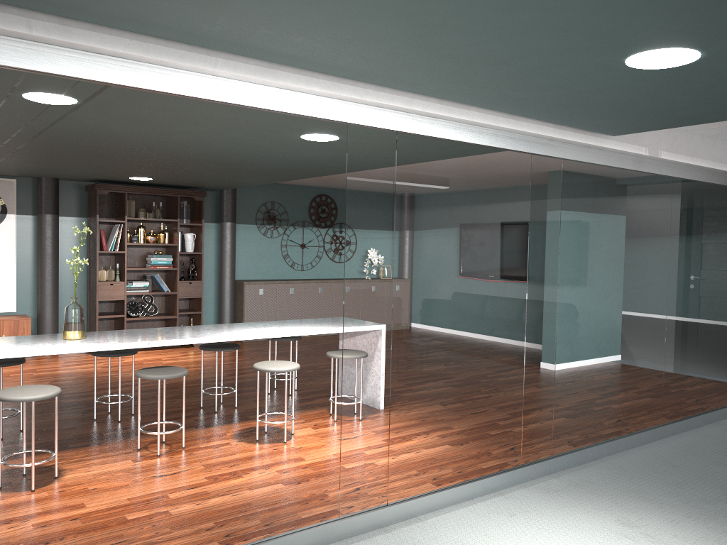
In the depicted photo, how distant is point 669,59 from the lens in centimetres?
222

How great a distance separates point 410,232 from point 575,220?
1321mm

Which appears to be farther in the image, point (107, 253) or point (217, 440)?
point (107, 253)

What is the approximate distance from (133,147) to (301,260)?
4864 mm

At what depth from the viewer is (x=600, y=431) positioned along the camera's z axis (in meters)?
4.08

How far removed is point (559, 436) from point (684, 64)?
2327mm

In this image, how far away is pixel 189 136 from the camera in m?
4.16

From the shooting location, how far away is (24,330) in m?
6.97

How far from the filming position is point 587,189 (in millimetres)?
3872

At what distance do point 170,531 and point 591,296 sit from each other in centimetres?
275

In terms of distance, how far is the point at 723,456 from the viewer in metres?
4.16

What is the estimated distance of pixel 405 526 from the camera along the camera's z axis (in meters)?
3.01

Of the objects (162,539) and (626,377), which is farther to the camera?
(626,377)

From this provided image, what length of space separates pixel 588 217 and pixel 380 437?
76.7 inches

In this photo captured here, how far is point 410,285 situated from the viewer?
3.05m

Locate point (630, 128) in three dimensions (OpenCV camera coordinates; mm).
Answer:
(1500, -811, 3532)

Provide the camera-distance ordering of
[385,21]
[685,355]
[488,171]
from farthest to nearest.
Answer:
[685,355] → [488,171] → [385,21]

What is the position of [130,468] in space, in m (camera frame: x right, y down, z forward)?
(-1.37, 1.15, 3.69)

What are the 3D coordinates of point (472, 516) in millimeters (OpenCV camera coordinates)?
(545, 1219, 3147)

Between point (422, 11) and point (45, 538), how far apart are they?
8.85 ft

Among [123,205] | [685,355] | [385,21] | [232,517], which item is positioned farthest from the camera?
[123,205]

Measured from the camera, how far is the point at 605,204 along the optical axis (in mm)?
3997

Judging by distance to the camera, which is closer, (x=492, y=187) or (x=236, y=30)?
(x=236, y=30)
